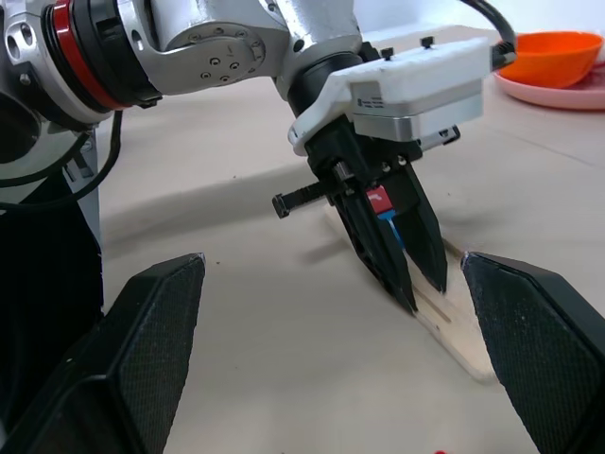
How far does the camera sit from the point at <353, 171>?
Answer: 7.8 in, roughly.
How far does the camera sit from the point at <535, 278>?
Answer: 2.9 in, roughly.
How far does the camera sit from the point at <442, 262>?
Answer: 8.5 in, roughly.
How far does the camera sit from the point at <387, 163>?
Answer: 7.9 in, roughly.
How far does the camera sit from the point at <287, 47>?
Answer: 7.8 in, roughly.
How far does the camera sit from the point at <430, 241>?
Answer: 8.4 in, roughly.
